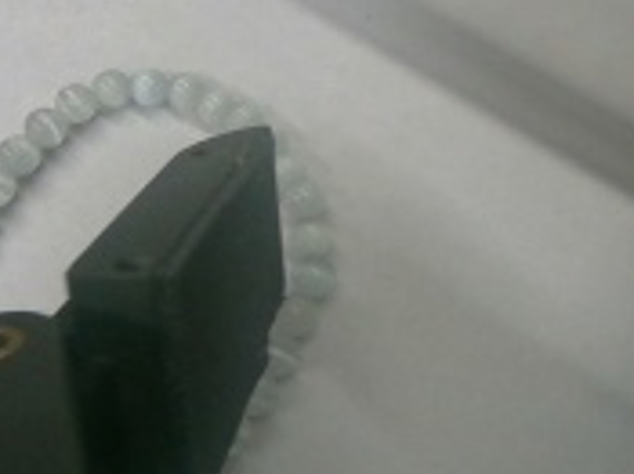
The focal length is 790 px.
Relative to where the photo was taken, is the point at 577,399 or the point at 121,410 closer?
the point at 121,410

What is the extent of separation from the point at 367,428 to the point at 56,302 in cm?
4.8

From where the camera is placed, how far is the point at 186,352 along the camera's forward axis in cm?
7.1

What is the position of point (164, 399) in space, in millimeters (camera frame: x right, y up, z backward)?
(-12, -13, -70)

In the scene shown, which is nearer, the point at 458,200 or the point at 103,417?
the point at 103,417

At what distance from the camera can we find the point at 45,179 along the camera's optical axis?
0.127 meters

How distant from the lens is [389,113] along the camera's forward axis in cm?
12.0

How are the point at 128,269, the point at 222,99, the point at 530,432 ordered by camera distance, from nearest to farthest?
the point at 128,269
the point at 530,432
the point at 222,99

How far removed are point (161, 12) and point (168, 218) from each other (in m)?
0.070

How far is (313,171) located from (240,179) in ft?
0.118

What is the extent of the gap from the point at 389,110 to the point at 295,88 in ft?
0.051

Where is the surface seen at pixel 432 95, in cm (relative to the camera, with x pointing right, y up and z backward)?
(1.8, 2.2, -12.0)

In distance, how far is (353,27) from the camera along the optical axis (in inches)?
5.03

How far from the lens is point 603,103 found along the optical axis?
0.114m

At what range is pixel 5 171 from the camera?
128mm

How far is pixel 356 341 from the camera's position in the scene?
10.8 centimetres

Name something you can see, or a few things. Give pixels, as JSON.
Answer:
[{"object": "bead bracelet", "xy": [41, 135]}]

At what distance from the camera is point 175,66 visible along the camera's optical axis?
0.131 m
